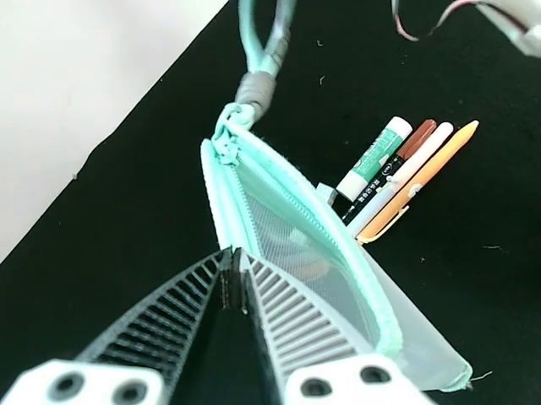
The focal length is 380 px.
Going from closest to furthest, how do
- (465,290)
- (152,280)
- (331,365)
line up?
(331,365), (465,290), (152,280)

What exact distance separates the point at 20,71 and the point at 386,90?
429mm

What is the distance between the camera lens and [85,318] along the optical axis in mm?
467

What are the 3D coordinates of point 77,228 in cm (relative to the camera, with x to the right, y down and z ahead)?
(-26.1, 3.0, 51.9)

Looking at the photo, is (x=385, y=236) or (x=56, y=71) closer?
(x=385, y=236)

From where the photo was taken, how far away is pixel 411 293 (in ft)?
0.981

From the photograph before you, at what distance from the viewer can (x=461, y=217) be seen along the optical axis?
0.964 feet

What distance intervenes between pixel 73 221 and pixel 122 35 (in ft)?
0.861

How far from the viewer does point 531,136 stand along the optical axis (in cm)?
28.3

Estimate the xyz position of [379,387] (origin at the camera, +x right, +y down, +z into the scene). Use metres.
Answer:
(0.021, 0.035, 0.074)

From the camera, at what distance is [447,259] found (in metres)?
0.291

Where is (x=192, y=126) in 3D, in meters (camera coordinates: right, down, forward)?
(-0.093, -0.095, 0.455)

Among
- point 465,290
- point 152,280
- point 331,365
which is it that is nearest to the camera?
point 331,365

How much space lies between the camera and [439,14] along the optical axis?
339mm

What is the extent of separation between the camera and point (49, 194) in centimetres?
59.3

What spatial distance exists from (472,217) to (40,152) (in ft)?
1.817

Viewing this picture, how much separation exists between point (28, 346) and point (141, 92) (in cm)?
38.1

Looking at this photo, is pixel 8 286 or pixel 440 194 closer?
pixel 440 194

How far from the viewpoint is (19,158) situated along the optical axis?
0.538 m

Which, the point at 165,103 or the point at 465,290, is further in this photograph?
the point at 165,103

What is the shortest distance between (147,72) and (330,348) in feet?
1.776

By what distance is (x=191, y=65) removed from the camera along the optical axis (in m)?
0.484

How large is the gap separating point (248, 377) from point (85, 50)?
0.449 meters
